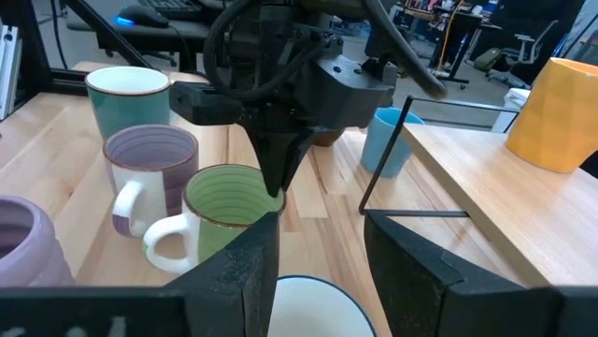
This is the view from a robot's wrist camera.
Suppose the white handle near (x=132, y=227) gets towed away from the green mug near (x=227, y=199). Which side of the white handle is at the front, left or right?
left

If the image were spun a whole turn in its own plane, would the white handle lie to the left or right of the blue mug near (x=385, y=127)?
left

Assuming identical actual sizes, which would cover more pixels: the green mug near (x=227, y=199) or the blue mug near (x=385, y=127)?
the green mug

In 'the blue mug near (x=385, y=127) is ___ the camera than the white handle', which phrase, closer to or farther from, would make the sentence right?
farther from

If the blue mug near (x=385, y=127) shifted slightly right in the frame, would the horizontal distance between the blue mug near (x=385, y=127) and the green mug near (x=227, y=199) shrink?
no

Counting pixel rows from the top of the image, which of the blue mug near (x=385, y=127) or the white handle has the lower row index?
the blue mug

